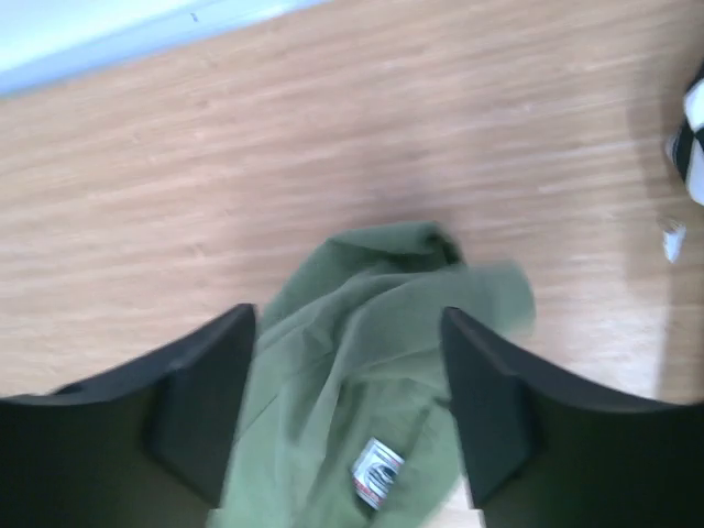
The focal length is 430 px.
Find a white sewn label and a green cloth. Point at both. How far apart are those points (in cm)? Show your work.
White sewn label: at (375, 470), depth ≈ 28.3 cm
Green cloth: at (358, 283), depth ≈ 26.1 cm
Offset across the image ≈ 12.5 cm
Depth offset = 28.3 − 26.1 = 2.2 cm
Straight-line distance = √(offset across the image² + depth offset²) = √(12.5² + 2.2²) = 12.7 cm
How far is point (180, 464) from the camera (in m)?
0.086
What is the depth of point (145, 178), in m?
0.344
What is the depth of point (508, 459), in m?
0.083
